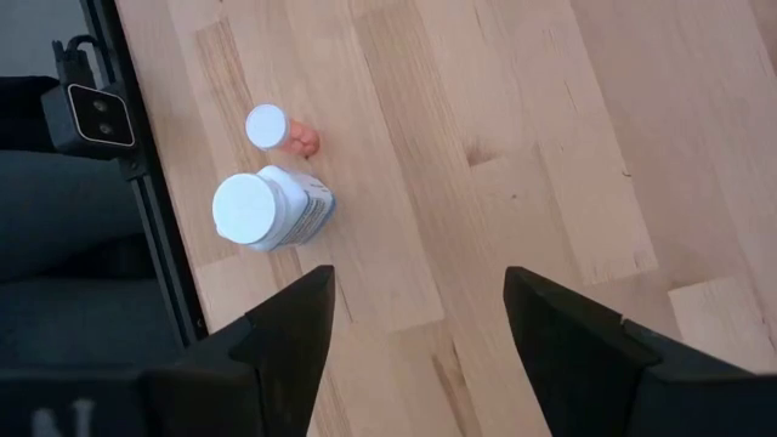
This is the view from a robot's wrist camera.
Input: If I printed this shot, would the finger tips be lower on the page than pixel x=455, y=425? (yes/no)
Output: no
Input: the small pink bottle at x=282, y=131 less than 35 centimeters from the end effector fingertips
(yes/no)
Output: yes
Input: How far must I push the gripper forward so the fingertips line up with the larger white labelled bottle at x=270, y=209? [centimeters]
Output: ~10.5 centimeters
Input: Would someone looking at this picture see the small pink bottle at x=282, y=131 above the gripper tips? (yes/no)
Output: yes
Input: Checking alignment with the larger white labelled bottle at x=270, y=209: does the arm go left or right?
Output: left
